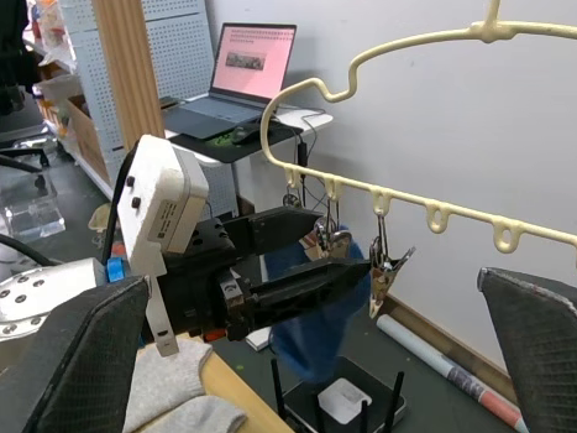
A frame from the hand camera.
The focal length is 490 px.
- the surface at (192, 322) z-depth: 0.255m
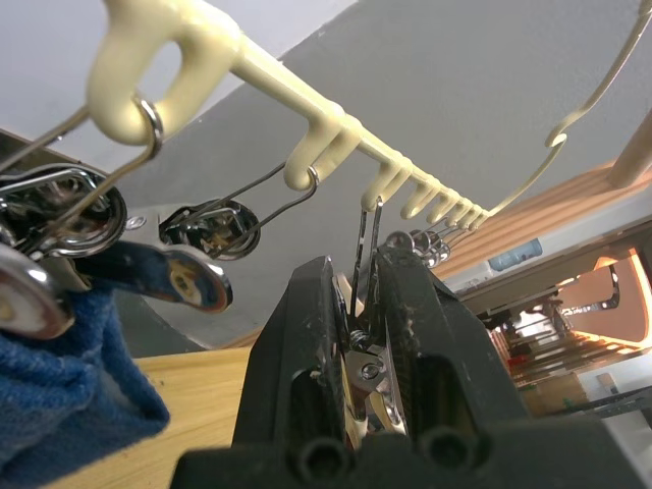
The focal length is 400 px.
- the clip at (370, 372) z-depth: 0.100m
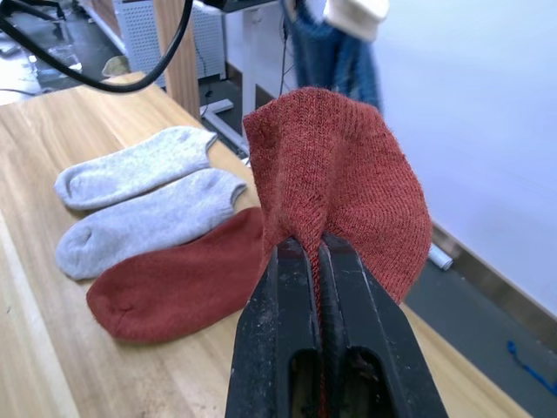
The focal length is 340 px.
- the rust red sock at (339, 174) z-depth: 0.120m
